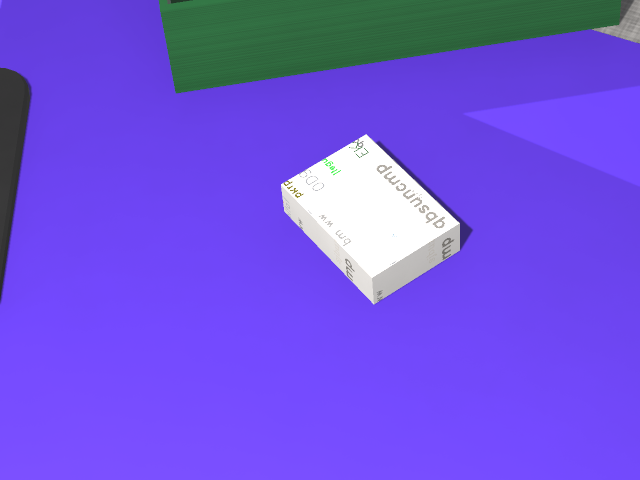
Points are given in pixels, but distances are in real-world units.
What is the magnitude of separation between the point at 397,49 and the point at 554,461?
1.070 feet

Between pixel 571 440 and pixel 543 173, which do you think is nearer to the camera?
pixel 571 440

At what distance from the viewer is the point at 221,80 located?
1.174 m

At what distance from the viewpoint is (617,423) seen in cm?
99.3

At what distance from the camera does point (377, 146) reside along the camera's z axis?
1.099 metres

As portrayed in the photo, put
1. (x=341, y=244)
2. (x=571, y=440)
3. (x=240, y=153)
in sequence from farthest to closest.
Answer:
(x=240, y=153) → (x=341, y=244) → (x=571, y=440)

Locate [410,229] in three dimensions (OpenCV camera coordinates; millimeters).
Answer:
(54, -6, 1055)

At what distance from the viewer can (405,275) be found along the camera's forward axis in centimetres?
105.7

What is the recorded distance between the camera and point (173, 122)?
1161mm

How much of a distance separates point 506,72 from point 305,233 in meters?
0.186

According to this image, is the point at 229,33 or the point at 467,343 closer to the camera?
the point at 467,343

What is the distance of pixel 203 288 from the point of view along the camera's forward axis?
107.3cm

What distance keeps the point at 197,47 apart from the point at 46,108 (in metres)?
0.113

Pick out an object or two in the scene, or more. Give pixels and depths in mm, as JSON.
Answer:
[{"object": "box", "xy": [371, 218], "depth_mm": 1063}]

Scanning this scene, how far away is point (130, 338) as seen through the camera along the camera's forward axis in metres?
1.053

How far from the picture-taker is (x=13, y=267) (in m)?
1.093

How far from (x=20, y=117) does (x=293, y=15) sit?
0.191 metres

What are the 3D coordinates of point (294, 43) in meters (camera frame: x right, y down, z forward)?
(-0.017, -0.128, 1.158)
